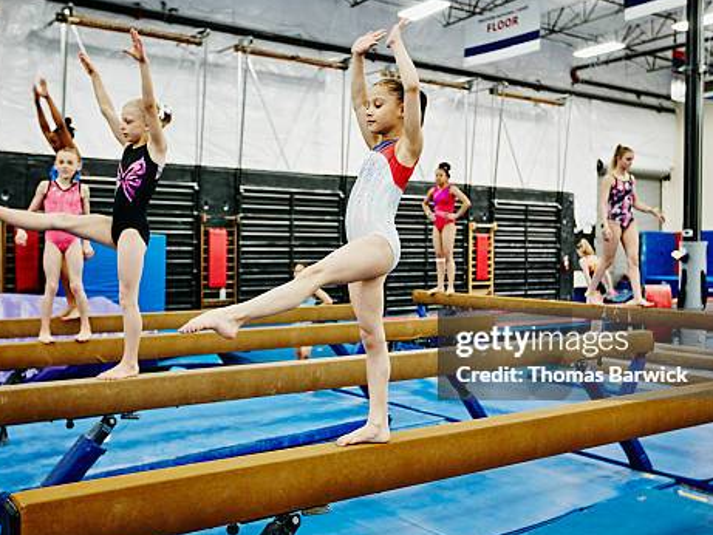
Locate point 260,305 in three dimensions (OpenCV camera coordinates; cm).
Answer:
(-29, 11, 210)

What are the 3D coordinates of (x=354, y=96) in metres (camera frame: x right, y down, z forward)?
(-0.01, -0.67, 2.71)

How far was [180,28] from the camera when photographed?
459 inches

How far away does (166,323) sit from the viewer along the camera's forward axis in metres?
5.30

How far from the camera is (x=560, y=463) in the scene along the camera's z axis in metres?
5.10

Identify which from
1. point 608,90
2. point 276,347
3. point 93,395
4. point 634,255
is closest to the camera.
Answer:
point 93,395

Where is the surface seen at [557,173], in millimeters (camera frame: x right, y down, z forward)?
(4816, -2245, 16739)

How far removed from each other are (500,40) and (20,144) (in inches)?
307

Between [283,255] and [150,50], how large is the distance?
13.6ft

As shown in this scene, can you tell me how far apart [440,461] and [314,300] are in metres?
7.13

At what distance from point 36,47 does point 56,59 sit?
1.04ft

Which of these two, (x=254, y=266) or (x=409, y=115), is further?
(x=254, y=266)

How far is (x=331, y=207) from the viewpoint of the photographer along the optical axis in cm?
1335

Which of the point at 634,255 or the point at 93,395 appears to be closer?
the point at 93,395

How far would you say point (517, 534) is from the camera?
372 centimetres

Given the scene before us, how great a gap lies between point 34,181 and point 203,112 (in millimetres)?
2976

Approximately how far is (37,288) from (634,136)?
1510 centimetres

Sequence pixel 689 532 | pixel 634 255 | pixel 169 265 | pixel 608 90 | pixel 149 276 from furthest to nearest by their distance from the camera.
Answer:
1. pixel 608 90
2. pixel 169 265
3. pixel 149 276
4. pixel 634 255
5. pixel 689 532

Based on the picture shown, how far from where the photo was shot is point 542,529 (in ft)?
12.0

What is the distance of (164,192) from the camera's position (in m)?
11.5

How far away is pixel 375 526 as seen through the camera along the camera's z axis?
3848mm

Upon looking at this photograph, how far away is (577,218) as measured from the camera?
56.5 feet
